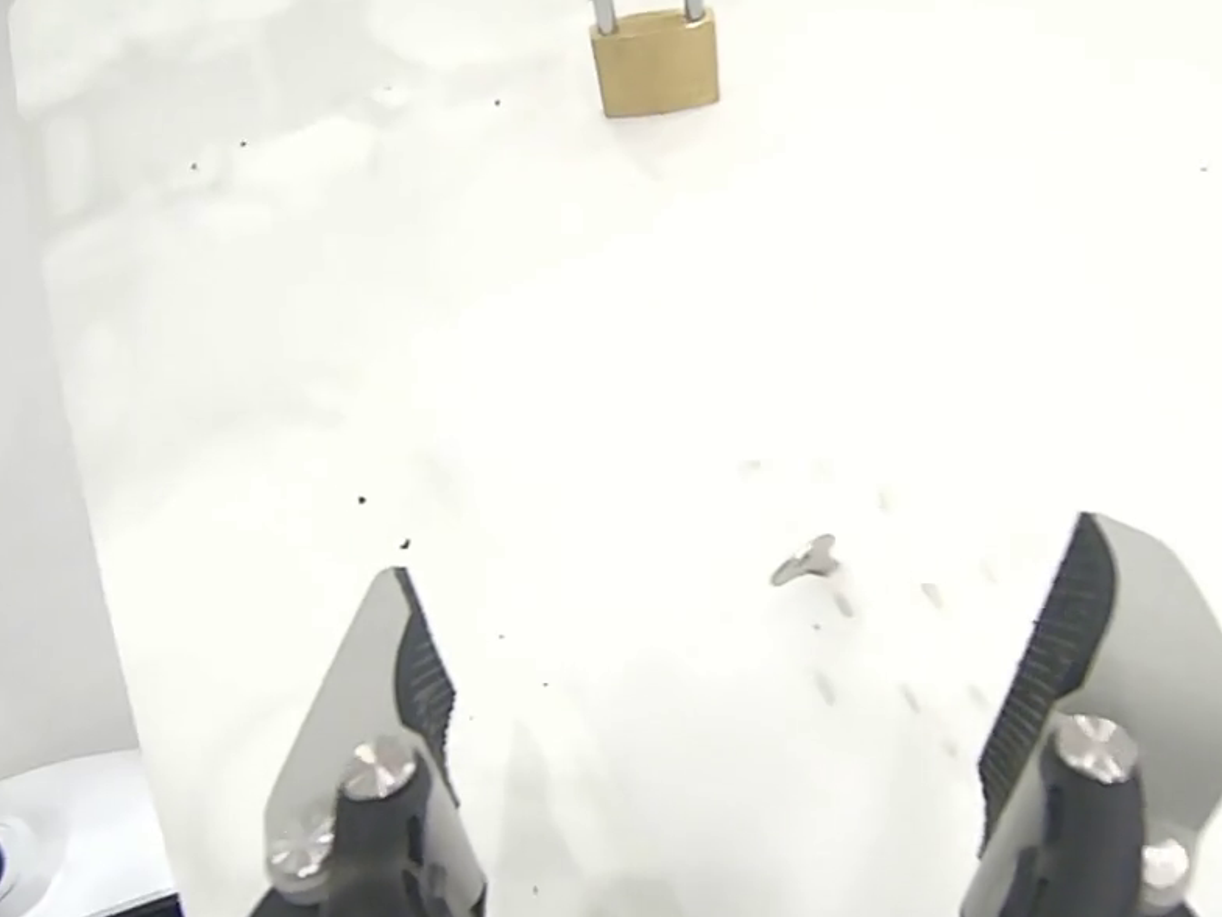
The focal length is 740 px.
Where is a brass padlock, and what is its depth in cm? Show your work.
Pixel: (655, 60)
Edges: (594, 23), (710, 11)
Span in pixels = sqrt((710 - 594)^2 + (23 - 11)^2) = 117 px
Physical span ≈ 4.1 cm
Distance from the camera = focal length * physical span / span in pixels = 740 * 4.1 / 117 = 25.9 cm
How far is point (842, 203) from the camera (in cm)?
26.0
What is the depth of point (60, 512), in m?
1.017
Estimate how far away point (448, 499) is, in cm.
22.7
